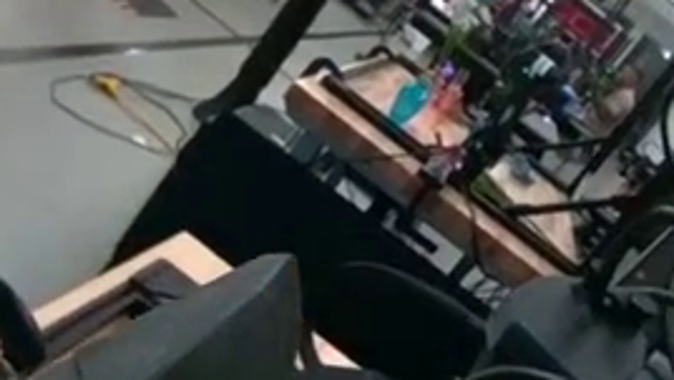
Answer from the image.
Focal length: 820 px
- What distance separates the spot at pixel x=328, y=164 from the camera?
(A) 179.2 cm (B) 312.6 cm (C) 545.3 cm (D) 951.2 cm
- (A)
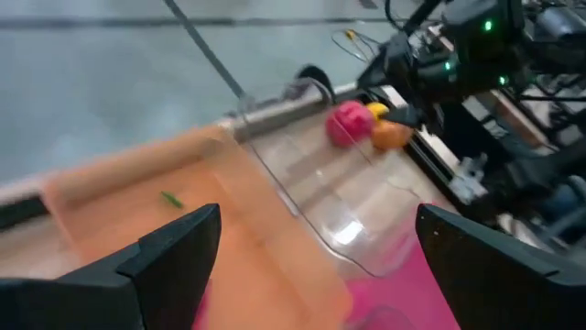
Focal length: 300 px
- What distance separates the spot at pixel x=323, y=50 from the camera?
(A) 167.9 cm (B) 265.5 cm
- (B)
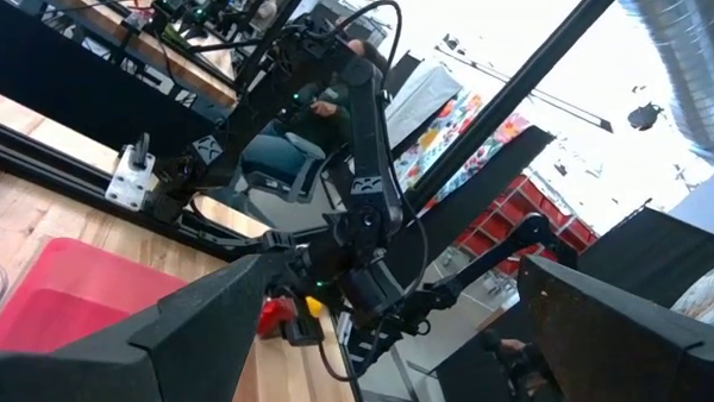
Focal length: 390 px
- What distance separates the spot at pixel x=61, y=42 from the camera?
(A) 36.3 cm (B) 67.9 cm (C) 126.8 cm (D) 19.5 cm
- (C)
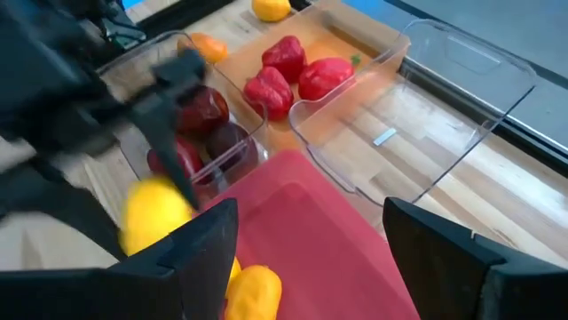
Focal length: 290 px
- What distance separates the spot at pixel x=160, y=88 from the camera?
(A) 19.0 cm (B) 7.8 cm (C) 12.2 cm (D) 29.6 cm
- (A)
